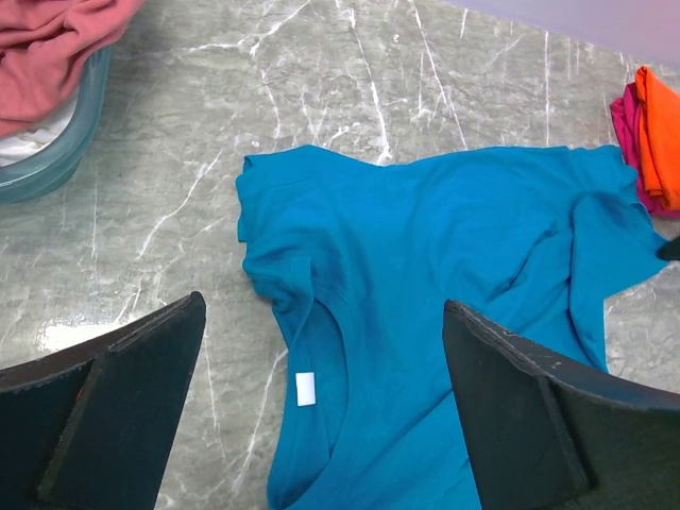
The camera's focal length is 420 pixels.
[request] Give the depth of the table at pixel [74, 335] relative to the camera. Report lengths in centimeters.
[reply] 31.5
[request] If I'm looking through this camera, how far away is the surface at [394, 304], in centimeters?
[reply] 39.6
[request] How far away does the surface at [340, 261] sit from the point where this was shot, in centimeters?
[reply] 37.4
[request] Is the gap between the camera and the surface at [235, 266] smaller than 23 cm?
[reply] no
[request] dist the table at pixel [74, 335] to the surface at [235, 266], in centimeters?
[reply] 13.4
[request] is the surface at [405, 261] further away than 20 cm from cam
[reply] yes
